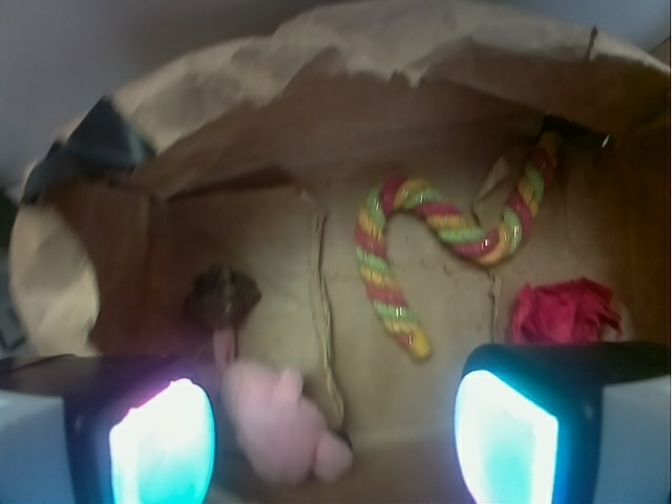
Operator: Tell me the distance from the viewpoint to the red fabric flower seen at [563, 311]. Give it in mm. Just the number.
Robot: 167
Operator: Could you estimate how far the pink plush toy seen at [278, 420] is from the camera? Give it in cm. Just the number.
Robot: 16.1
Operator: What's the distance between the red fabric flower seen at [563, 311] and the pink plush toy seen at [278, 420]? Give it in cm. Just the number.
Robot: 15.0
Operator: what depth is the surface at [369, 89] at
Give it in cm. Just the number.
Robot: 17.7
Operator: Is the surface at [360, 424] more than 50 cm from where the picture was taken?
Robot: no
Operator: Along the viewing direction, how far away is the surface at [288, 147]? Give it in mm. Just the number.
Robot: 208
